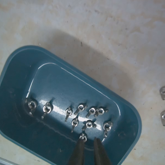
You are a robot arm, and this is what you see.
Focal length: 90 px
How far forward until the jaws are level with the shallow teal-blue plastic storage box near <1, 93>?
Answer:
around 79 mm
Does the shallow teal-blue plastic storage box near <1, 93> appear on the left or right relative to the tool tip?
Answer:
left
